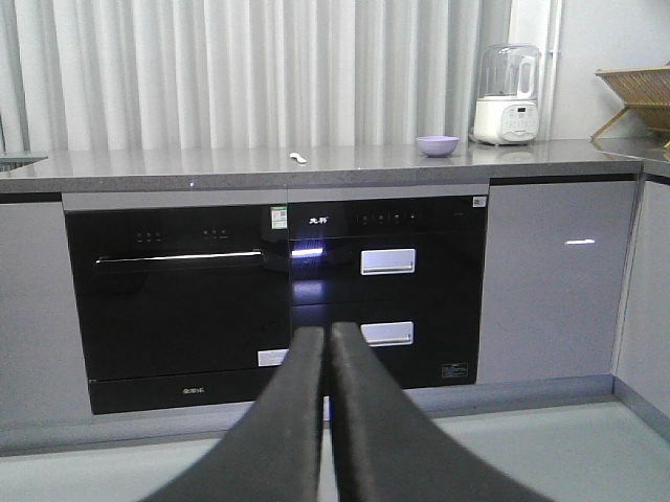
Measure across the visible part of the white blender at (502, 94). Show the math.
True size ~ 21.0 cm
Edge pixels: (478, 94), (536, 94)
Size in pixels = 536 - 478 = 58 px
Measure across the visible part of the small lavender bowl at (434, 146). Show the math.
True size ~ 11.1 cm
Edge pixels: (419, 146), (455, 146)
Size in pixels = 455 - 419 = 36 px
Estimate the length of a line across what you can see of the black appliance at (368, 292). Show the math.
True size ~ 58.2 cm
Edge pixels: (291, 295), (481, 290)
Size in pixels = sqrt((481 - 291)**2 + (295 - 290)**2) = 190 px
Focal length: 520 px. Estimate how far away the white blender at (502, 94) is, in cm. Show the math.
Depth = focal length * true size / size in pixels = 520 * 21.0 / 58 = 188.3 cm
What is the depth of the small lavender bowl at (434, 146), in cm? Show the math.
Depth = focal length * true size / size in pixels = 520 * 11.1 / 36 = 160.3 cm
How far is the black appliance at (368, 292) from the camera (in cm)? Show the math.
Depth = focal length * true size / size in pixels = 520 * 58.2 / 190 = 159.3 cm
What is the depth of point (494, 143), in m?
1.934
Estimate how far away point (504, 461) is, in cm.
148.3
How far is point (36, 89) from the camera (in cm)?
188.0
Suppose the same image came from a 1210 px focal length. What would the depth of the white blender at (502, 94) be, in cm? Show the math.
Depth = focal length * true size / size in pixels = 1210 * 21.0 / 58 = 438.1 cm
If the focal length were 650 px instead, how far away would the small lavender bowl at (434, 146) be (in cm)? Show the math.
Depth = focal length * true size / size in pixels = 650 * 11.1 / 36 = 200.4 cm
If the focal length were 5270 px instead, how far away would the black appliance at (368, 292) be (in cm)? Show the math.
Depth = focal length * true size / size in pixels = 5270 * 58.2 / 190 = 1614.3 cm
